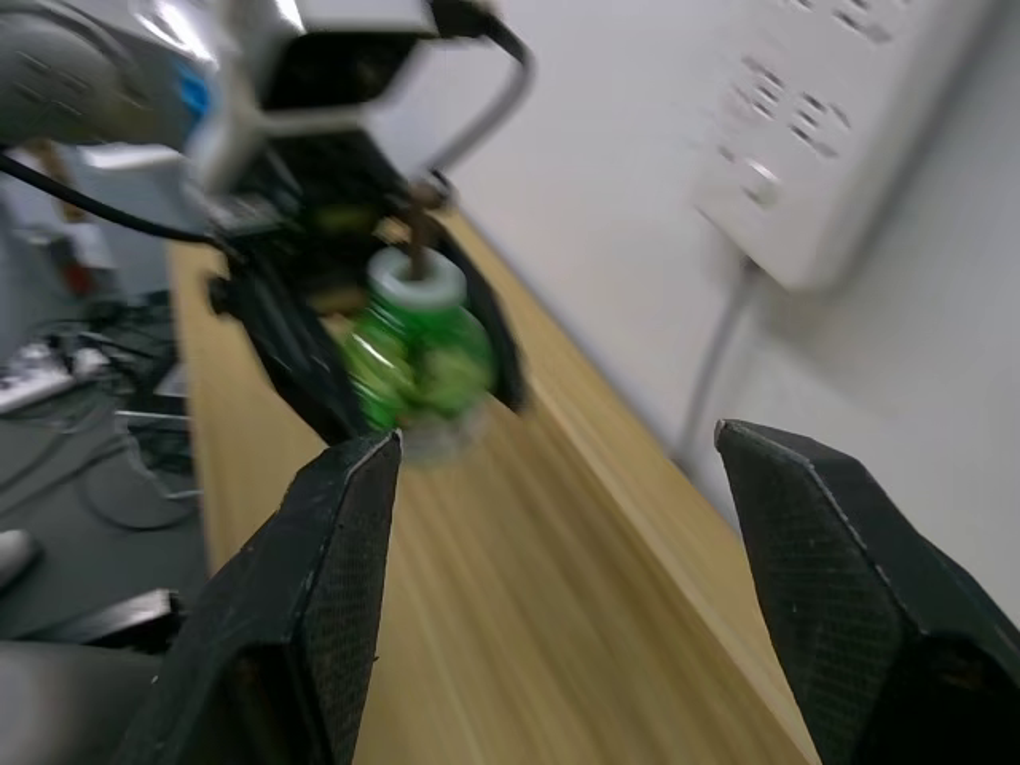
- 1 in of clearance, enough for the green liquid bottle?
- Nope.
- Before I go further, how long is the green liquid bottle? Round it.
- 2 in or so.
